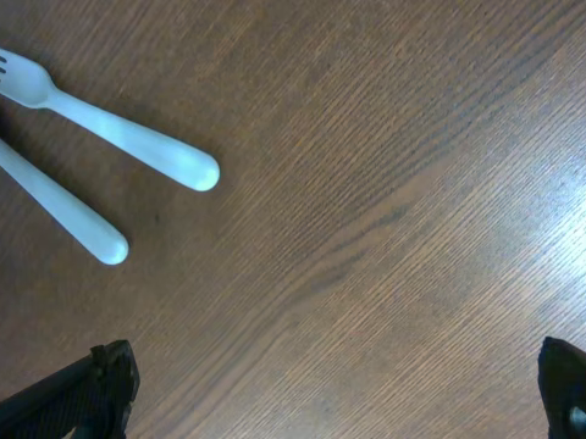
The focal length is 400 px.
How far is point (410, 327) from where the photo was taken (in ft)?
0.774

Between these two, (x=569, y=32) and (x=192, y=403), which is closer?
(x=569, y=32)

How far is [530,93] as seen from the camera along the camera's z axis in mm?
201

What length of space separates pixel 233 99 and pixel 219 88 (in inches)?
0.40

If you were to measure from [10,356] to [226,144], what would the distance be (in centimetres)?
21.1

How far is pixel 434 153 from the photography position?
21.5cm

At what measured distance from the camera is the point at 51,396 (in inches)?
2.85

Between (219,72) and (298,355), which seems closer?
(219,72)

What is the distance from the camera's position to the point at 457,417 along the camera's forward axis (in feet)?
0.795

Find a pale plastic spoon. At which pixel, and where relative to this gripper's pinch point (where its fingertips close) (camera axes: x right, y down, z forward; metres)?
(32, 183), offset (-0.162, -0.056, 0.153)

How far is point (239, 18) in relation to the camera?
0.219 m

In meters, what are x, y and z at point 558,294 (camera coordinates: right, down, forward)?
(0.156, 0.044, 0.218)

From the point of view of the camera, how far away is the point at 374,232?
229 mm

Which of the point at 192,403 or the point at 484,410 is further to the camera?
the point at 192,403

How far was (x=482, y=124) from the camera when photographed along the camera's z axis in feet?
0.682

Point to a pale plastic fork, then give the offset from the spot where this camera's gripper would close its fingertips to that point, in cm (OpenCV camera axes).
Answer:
(100, 122), offset (-11.6, -9.0, 13.9)

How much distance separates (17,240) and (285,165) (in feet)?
0.588

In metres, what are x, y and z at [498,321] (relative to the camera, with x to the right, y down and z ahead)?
(0.123, 0.061, 0.227)

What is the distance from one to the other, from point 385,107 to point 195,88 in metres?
0.107
